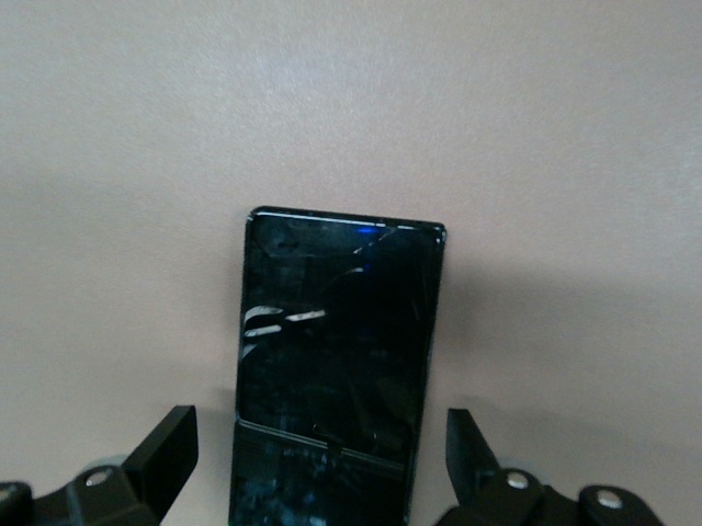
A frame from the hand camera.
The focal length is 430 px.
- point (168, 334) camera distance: 6.6 in
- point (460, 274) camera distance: 6.3 in
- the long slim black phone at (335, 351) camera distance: 6.0 in
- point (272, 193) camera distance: 6.2 in
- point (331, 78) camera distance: 5.9 in
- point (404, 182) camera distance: 6.1 in
